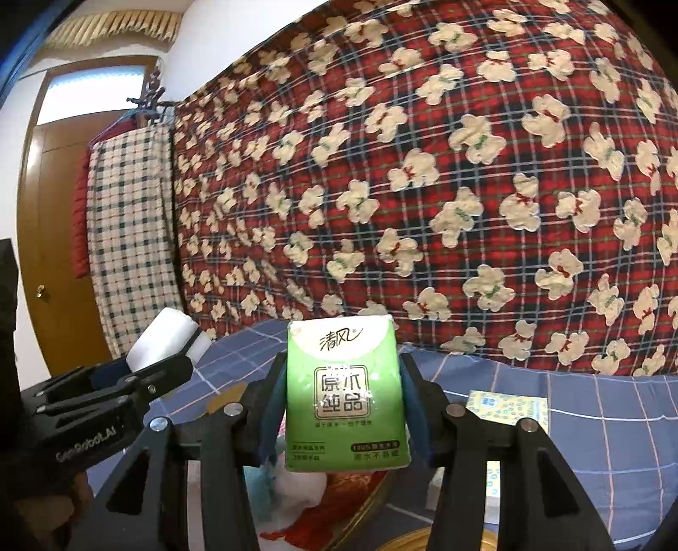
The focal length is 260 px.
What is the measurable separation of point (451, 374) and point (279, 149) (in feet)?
1.669

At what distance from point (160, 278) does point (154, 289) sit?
0.051 m

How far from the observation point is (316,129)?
0.405 meters

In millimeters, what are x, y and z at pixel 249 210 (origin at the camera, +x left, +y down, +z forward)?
(213, -188, 555)

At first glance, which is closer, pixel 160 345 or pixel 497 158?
pixel 160 345

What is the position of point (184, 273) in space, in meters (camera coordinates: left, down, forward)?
(0.592, -0.069, 0.850)

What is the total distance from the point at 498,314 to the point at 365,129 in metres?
0.345

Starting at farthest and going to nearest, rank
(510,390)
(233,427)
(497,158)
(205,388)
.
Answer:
1. (205,388)
2. (510,390)
3. (497,158)
4. (233,427)

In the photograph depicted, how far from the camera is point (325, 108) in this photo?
0.390 meters

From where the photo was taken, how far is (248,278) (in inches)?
27.49

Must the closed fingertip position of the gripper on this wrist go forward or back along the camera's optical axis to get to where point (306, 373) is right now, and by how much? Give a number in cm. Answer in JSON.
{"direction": "back", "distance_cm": 2.7}

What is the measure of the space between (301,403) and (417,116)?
0.375 metres

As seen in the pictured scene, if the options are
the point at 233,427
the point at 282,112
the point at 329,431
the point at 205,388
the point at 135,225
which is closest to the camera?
the point at 233,427

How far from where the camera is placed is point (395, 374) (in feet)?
0.330

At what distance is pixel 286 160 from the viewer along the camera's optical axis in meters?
0.448

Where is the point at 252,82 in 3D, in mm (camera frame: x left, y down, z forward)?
(208, -488, 434)

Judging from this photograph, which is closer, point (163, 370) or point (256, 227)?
point (163, 370)

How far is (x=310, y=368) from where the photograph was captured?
0.340ft

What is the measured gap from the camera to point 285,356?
11.1cm

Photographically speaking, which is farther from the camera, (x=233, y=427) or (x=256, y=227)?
(x=256, y=227)

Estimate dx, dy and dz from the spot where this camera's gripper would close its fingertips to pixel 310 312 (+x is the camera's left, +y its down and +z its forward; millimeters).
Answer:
(70, 9, 444)

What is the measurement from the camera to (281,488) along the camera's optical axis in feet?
0.466

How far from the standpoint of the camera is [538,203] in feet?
0.815

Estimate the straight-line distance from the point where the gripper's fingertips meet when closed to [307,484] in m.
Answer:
0.106

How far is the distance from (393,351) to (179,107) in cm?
115.5

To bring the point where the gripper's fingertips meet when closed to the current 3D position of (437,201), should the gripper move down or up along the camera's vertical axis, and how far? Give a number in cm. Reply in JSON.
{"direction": "up", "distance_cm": 16.0}

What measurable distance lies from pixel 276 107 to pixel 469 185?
0.442 m
